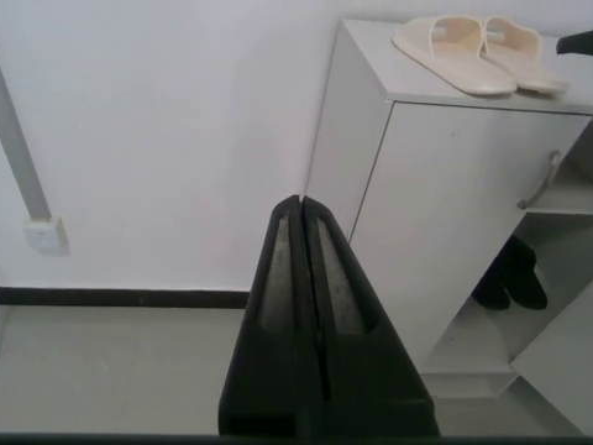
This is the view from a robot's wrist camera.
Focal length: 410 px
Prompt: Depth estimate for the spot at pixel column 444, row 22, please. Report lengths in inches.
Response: Estimated at 15.5 in.

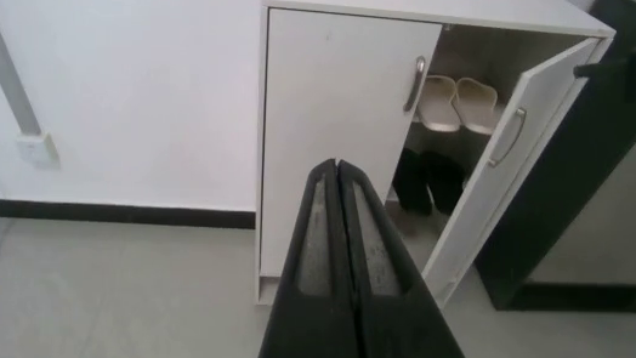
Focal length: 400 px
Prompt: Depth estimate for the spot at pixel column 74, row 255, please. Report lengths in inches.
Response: Estimated at 30.0 in.

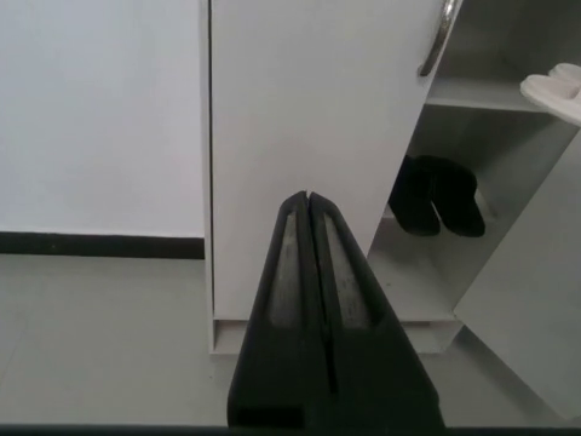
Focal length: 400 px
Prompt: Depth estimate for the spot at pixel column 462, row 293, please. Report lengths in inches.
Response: Estimated at 22.2 in.

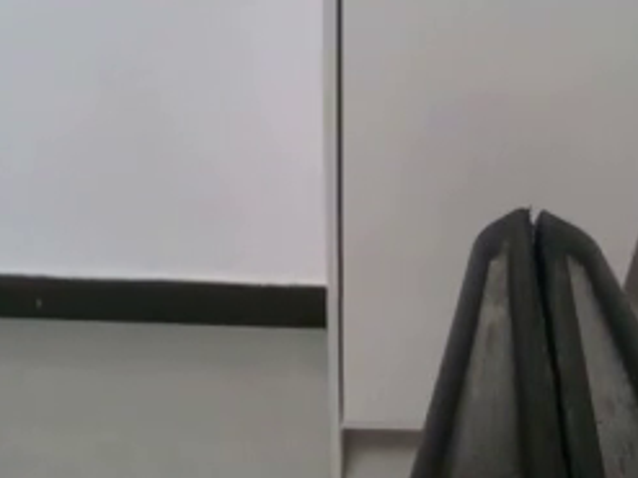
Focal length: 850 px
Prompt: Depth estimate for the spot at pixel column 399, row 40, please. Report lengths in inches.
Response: Estimated at 15.7 in.

